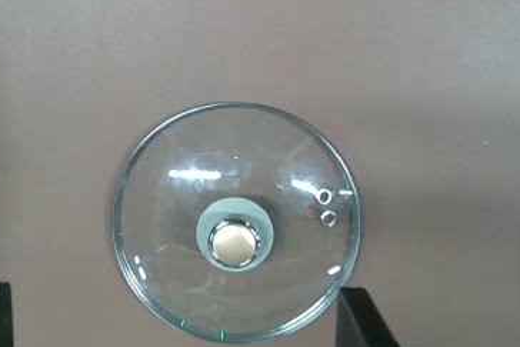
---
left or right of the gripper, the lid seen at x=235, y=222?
right
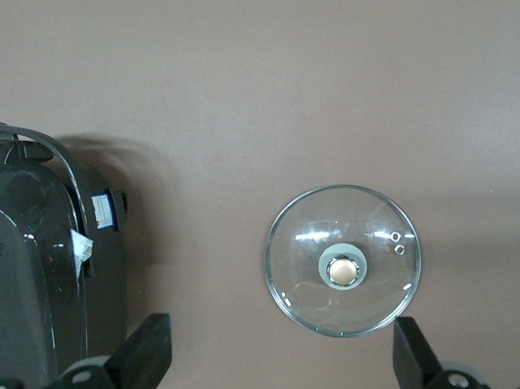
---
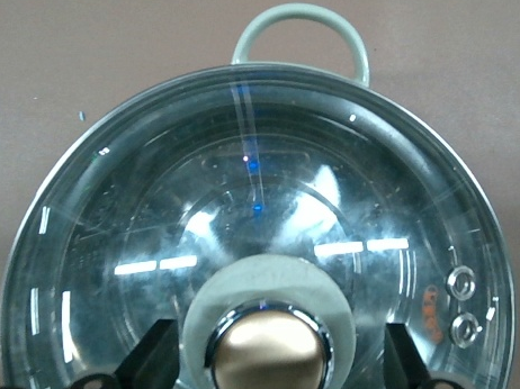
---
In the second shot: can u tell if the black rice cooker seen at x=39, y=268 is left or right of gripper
left
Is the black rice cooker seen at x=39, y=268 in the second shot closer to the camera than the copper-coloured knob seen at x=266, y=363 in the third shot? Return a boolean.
false
